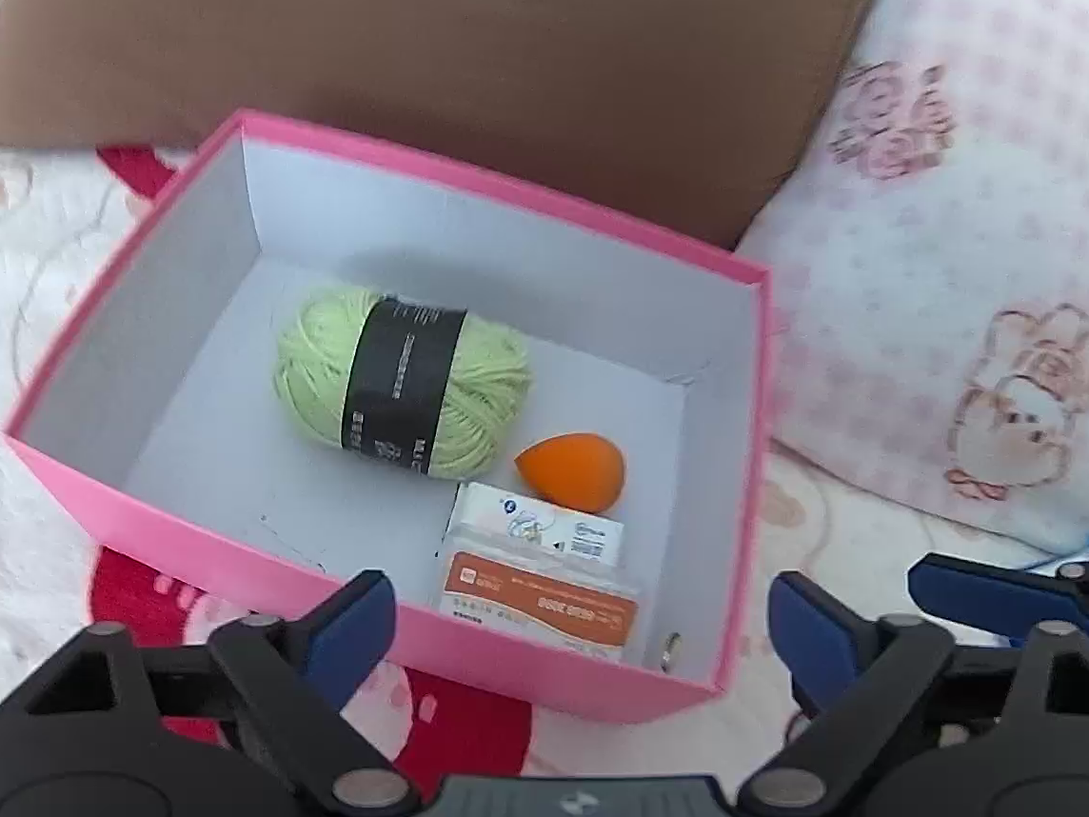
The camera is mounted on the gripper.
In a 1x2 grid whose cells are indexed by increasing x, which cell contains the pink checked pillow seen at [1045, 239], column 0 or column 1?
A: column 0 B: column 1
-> B
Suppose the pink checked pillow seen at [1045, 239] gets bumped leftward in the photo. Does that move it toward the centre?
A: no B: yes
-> B
